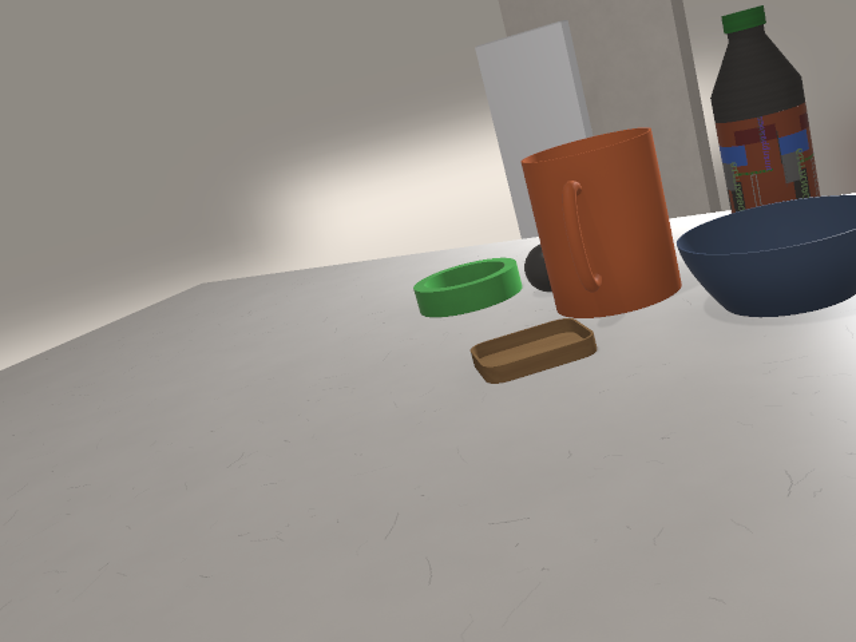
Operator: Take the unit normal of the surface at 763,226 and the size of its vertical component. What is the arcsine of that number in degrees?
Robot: 20
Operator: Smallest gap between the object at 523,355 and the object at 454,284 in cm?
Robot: 13.6
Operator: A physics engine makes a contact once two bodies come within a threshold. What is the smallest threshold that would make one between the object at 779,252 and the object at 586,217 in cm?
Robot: 2.5
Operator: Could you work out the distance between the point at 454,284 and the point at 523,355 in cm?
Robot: 24.8
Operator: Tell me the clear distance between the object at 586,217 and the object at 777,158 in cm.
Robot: 5.2
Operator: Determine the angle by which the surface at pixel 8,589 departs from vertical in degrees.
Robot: 90
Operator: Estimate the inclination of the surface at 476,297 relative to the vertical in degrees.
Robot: 0
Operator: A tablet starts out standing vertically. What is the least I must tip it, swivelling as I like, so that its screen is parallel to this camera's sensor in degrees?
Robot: 14
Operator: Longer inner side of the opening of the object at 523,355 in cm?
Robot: 7.5
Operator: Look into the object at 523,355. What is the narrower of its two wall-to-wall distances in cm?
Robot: 6.0
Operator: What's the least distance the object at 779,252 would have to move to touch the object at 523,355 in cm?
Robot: 7.6
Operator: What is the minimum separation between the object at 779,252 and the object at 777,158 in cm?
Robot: 1.7
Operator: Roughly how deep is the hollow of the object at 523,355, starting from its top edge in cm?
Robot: 1.0
